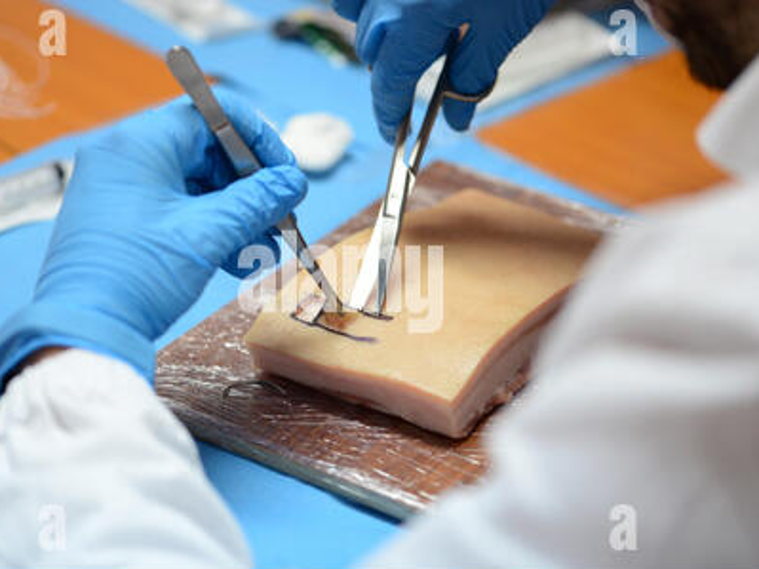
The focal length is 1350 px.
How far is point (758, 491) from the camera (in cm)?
47.0
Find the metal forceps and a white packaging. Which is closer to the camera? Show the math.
Metal forceps: pixel (242, 158), depth ≈ 66.0 cm
White packaging: pixel (539, 58), depth ≈ 104.9 cm
Compare the depths: 66.0 < 104.9
Closer: metal forceps
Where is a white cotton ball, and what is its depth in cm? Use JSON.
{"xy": [318, 141], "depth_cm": 89.5}
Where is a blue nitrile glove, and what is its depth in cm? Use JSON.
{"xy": [147, 233], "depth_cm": 61.3}
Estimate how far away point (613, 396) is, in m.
0.450
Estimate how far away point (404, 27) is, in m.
0.727
